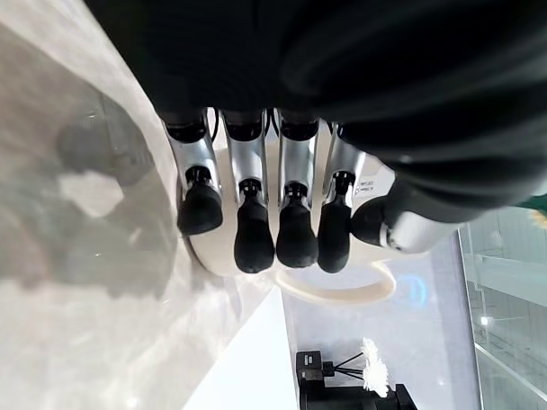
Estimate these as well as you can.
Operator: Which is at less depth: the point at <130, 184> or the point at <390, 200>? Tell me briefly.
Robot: It's the point at <390, 200>.
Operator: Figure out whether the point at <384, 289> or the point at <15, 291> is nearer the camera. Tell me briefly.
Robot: Pretty sure it's the point at <15, 291>.
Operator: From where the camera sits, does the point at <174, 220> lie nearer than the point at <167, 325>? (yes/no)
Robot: no
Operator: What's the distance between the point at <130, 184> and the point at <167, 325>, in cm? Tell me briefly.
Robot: My estimate is 7.4 cm.
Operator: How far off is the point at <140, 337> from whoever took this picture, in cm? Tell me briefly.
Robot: 12.4 cm from the camera.
